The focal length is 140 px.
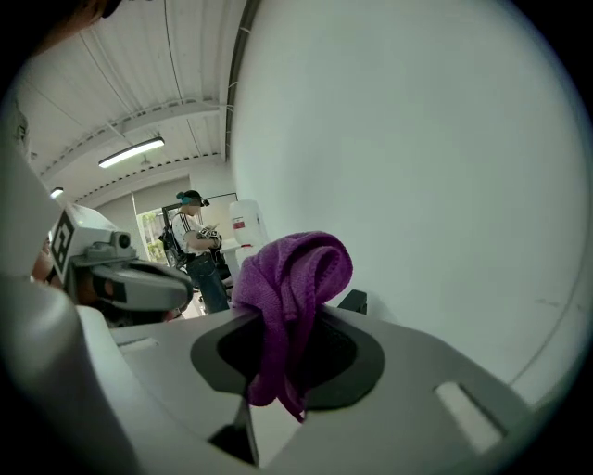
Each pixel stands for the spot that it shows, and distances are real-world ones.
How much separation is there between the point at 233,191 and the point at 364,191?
12.878 ft

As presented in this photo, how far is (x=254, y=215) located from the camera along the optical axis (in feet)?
4.44

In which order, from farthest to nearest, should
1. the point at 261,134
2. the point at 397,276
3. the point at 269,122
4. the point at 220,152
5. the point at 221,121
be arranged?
the point at 220,152, the point at 221,121, the point at 261,134, the point at 269,122, the point at 397,276

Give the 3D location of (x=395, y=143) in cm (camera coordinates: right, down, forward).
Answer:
(18.1, -17.0, 19.9)

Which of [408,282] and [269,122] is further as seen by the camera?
[269,122]

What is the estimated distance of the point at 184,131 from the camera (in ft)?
6.00

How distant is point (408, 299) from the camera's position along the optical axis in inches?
9.53

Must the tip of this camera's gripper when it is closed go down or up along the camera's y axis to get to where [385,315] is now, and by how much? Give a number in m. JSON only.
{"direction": "down", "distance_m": 0.158}

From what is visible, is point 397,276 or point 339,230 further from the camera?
point 339,230

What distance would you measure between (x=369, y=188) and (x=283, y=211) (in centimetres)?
53.4

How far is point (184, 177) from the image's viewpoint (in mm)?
3296

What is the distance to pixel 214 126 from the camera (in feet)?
6.79

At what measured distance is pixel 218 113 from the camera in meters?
1.50

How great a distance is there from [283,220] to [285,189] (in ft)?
0.60

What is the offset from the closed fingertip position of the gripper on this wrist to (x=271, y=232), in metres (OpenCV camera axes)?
(-0.197, -0.078, 0.991)

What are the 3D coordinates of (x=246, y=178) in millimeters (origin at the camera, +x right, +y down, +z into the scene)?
(-640, -719, 1639)

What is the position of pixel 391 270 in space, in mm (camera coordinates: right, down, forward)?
(211, 78, 274)

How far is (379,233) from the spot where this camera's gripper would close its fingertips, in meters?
0.27

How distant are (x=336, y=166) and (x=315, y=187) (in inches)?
4.85

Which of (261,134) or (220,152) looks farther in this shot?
(220,152)

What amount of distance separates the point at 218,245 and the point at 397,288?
1.37m

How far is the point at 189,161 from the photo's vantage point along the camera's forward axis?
3.04m

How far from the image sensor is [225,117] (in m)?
1.65

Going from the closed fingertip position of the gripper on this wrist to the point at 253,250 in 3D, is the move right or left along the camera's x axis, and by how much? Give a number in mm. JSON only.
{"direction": "left", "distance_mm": 414}

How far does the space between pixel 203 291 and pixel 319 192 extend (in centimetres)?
134.7

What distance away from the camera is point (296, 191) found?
0.59 metres

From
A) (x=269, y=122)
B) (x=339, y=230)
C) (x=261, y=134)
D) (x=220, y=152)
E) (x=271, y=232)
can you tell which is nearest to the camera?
(x=339, y=230)
